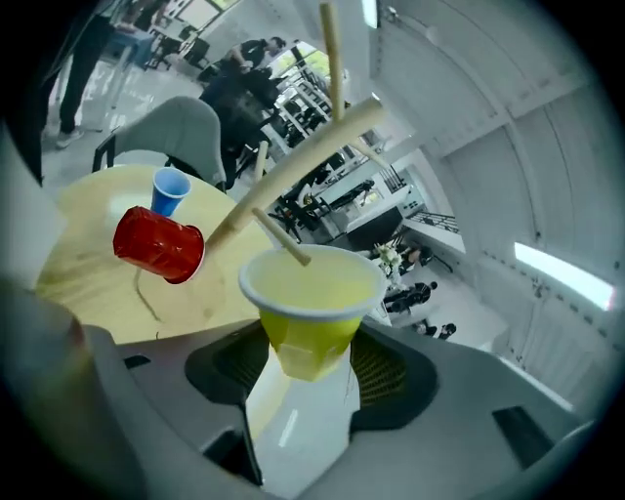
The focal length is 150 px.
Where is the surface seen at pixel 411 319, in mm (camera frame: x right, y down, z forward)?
(2569, 1839, 3140)

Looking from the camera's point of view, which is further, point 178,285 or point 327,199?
point 327,199

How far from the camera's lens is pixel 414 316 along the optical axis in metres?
3.146

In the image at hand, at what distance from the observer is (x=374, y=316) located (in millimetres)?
1094

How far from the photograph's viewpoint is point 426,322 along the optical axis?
7.479 feet

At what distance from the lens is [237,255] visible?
0.352m

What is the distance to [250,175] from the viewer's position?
212.0 cm

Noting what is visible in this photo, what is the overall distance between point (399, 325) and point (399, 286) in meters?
3.143

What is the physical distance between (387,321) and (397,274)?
568mm

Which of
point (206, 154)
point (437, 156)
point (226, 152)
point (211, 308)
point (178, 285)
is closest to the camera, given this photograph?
point (178, 285)

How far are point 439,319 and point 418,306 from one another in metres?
0.770

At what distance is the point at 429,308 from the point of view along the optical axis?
3039 mm

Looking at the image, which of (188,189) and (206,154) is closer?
(188,189)

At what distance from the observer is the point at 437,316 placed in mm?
2685

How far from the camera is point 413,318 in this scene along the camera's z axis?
122.89 inches

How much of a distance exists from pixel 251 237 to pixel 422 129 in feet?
10.417

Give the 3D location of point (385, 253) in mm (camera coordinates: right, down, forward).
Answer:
(698, 51, 1306)

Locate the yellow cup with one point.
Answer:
(312, 293)
